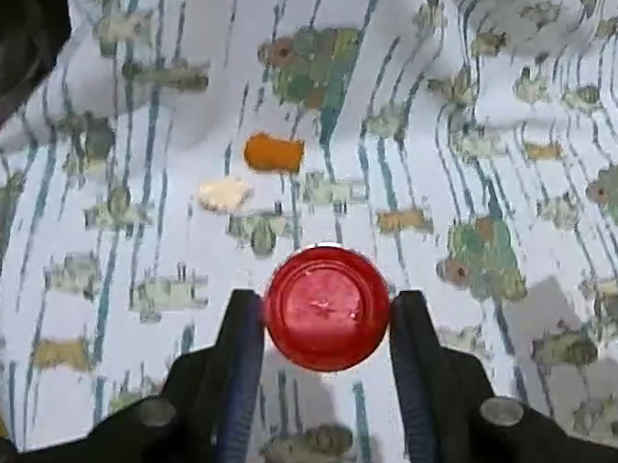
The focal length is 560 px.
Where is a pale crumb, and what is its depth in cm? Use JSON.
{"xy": [226, 194], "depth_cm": 39.9}
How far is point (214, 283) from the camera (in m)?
0.353
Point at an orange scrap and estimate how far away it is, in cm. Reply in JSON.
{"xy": [273, 150], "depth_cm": 41.4}
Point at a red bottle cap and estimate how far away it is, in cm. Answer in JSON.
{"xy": [328, 308], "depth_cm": 12.1}
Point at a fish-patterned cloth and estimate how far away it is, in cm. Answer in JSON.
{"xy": [514, 92], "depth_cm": 46.4}
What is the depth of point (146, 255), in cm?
36.1
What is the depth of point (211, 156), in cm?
41.3
